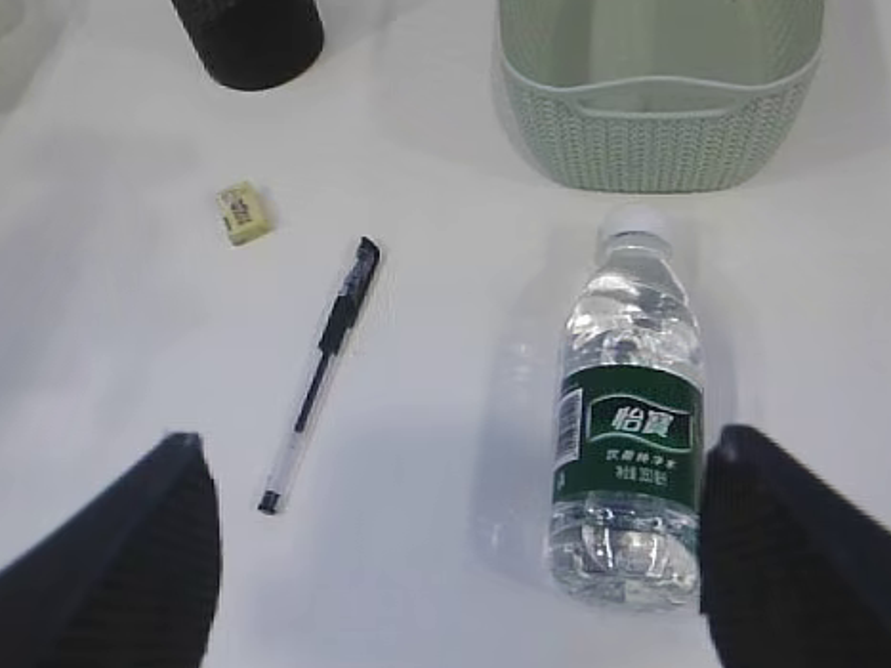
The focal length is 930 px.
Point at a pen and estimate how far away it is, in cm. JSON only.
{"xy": [353, 291], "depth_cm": 47.6}
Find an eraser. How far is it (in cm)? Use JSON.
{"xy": [243, 214], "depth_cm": 50.9}
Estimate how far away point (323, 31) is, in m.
0.591
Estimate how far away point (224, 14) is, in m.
0.527
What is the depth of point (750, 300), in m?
0.452
